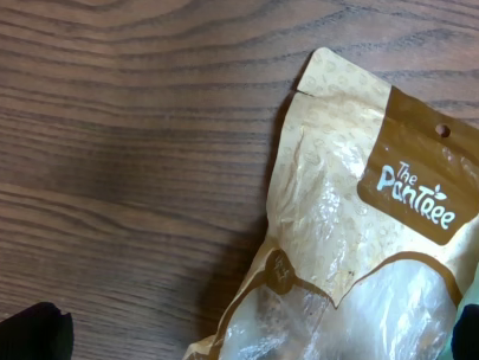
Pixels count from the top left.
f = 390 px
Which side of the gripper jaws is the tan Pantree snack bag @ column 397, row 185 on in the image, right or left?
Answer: right
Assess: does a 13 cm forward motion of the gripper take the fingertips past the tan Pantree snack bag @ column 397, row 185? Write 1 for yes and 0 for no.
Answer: 1
